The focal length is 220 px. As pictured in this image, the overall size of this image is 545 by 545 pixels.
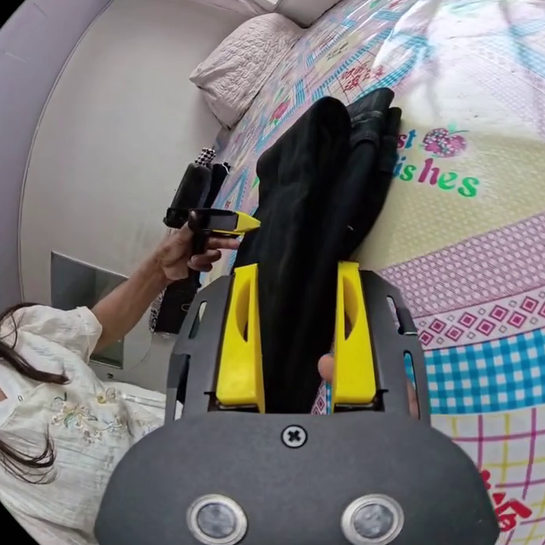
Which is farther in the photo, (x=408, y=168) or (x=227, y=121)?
(x=227, y=121)

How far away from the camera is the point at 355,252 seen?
20.4cm

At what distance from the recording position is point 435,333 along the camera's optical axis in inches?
4.71

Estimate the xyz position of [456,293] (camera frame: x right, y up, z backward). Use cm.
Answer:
(12.2, -1.5, -11.3)

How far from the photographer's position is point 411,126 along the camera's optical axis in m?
0.173

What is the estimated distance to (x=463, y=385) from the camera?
0.303ft

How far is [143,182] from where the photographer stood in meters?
2.042

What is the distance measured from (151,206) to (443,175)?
2641mm

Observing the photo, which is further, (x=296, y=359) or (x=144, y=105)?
(x=144, y=105)

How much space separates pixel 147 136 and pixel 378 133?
247.8cm

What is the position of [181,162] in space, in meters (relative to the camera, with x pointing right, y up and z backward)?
(-0.972, 1.130, -2.027)

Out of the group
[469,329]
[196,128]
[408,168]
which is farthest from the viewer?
[196,128]

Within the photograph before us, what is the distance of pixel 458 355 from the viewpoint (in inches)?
4.01

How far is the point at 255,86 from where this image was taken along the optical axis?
1.324m

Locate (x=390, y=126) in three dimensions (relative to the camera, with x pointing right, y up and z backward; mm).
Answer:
(124, 159, -184)

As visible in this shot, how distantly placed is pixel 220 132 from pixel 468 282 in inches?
93.67

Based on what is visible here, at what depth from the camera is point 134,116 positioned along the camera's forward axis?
164.2 centimetres

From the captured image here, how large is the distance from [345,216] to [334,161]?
0.211 ft

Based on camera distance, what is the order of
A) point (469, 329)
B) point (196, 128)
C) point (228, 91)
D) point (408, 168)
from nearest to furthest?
point (469, 329) → point (408, 168) → point (228, 91) → point (196, 128)

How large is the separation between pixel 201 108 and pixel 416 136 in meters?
2.324

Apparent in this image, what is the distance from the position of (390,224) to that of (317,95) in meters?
0.436

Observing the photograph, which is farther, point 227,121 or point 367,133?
point 227,121

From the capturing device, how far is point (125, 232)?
2.270 metres
